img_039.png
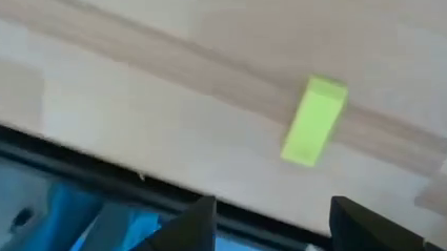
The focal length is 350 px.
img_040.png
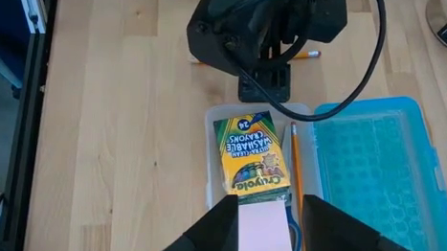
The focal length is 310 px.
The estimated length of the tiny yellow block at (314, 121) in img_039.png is 1.9 inches.
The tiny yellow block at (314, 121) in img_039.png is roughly 0.9 inches across.
